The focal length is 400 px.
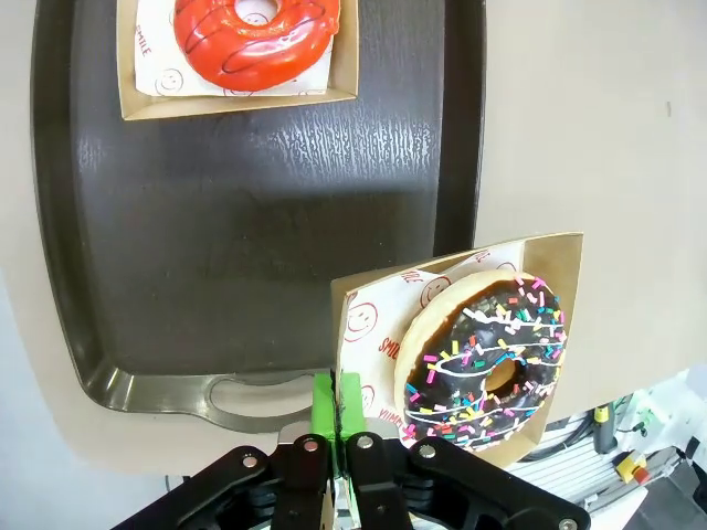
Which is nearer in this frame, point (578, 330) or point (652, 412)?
point (578, 330)

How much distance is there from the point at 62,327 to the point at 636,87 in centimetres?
53.1

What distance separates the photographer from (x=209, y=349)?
0.931 ft

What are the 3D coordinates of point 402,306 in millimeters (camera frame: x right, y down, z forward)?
(22, 13, 155)

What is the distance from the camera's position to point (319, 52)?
193 millimetres

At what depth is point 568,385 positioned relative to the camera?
0.387 m

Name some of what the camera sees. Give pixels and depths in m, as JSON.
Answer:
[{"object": "box", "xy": [365, 332], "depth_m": 0.151}, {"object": "sprinkled purple donut", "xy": [486, 358], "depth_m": 0.152}]

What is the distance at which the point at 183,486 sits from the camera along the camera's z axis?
0.082m

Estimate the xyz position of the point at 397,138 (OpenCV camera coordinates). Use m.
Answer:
(0.034, -0.090, 0.256)

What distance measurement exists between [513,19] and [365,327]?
10.46 inches

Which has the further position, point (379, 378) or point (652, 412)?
point (652, 412)

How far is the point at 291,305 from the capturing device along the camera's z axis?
28.4 centimetres

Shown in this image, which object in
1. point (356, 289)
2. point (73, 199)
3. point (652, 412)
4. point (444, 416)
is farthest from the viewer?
point (652, 412)

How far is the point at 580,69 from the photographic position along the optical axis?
0.270m

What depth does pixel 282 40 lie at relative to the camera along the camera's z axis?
182 mm

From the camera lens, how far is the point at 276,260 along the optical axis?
27.0 cm

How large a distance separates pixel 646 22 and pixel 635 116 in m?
0.113

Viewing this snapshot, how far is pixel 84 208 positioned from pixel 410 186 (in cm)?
22.5
